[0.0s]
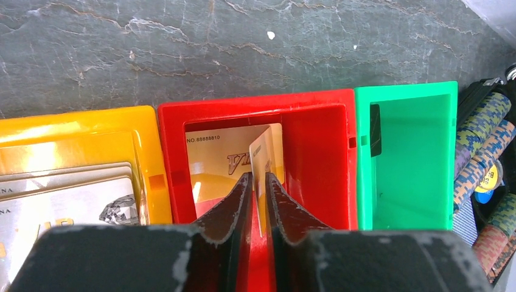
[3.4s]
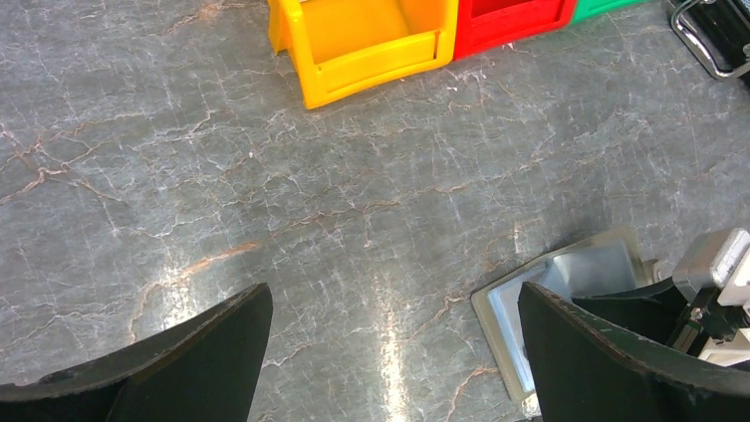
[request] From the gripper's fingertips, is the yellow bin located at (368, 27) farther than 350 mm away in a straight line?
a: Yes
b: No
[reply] b
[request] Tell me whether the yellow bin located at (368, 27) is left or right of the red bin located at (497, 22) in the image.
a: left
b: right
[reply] a
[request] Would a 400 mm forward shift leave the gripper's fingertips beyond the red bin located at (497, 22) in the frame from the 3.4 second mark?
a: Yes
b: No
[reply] a
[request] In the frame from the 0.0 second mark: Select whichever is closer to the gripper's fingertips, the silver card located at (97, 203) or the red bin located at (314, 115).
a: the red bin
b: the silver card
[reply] a
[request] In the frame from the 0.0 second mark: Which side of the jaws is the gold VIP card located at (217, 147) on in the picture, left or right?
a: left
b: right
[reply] a
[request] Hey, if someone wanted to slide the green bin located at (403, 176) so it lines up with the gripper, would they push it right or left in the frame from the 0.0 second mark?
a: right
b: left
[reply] b
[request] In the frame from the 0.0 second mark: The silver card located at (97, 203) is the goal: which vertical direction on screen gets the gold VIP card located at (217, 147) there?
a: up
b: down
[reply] b
